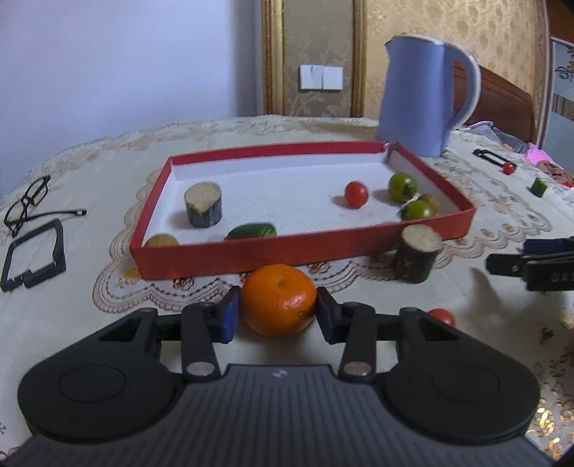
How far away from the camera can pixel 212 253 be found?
0.180 meters

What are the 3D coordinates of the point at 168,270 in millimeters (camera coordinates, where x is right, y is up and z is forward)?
(-82, -32, 184)

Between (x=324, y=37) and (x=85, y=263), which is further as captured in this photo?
(x=324, y=37)

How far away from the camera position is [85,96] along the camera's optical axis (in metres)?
0.670

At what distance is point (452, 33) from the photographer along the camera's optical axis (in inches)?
36.85

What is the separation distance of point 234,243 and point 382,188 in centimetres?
21.5

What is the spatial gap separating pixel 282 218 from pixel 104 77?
0.893m

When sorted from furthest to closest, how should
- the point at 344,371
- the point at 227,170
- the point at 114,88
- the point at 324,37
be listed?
1. the point at 324,37
2. the point at 114,88
3. the point at 227,170
4. the point at 344,371

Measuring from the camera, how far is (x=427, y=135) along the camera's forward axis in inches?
16.56

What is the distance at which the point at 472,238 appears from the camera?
233mm

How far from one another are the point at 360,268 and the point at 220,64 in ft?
2.923

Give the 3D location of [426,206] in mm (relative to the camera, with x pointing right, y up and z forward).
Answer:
(135, 20, 219)

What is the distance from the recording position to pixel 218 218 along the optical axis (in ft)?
0.804

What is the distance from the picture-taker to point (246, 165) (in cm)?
33.7

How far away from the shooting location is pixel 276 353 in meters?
0.144

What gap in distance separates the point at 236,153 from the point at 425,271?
10.15 inches

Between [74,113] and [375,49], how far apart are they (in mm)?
1199

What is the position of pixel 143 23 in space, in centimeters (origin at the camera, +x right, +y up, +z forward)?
(-46.4, 69.2, 61.9)

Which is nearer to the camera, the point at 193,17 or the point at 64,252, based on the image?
the point at 64,252

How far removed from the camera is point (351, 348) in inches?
2.79

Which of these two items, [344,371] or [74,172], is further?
[74,172]

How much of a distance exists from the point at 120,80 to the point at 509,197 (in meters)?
1.098

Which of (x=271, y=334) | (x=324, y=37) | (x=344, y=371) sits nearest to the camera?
(x=344, y=371)
